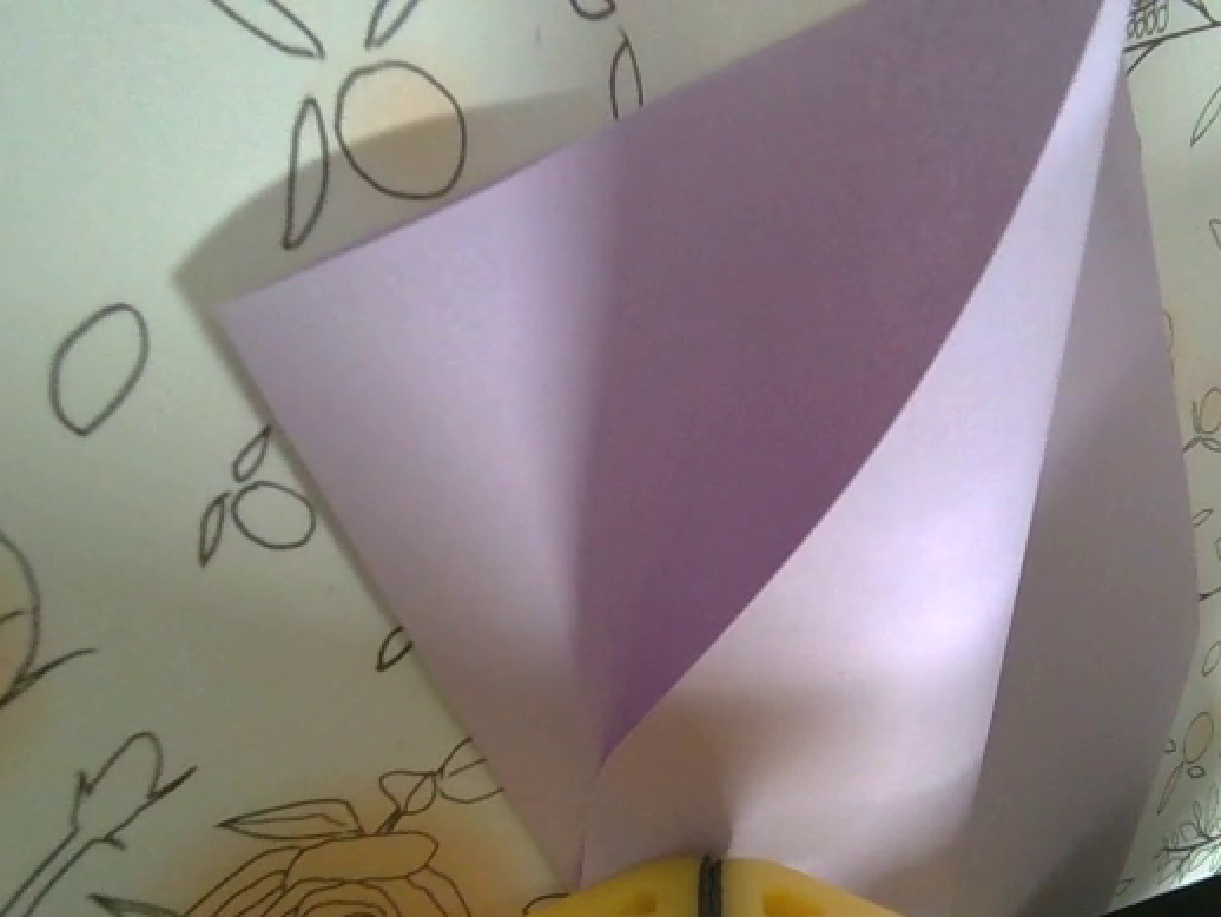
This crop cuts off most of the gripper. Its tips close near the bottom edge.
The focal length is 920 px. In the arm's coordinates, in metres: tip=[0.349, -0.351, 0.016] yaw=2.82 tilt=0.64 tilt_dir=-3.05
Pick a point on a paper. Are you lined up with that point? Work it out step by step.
Paper: at (647, 423)
Spot straight below the gripper: (698, 896)
Gap right in the picture ~ -0.007 m
Gap up in the picture ~ 0.048 m
Picture right, in the arm's axes = (cos(yaw), sin(yaw)) = (cos(2.82), sin(2.82)) = (-0.949, 0.316)
Picture up, in the arm's axes = (-sin(yaw), cos(yaw)) = (-0.316, -0.949)
Move = gap right * picture right + gap up * picture up = -0.007 * (-0.949, 0.316) + 0.048 * (-0.316, -0.949) = (-0.009, -0.048) m
Goal = tip + move = (0.349, -0.351) + (-0.009, -0.048) = (0.340, -0.399) m
Length of the move = sqrt((-0.009)**2 + (-0.048)**2) = 0.049 m
Lined up (within 0.02 m)? 0.049 >= 0.02, so no
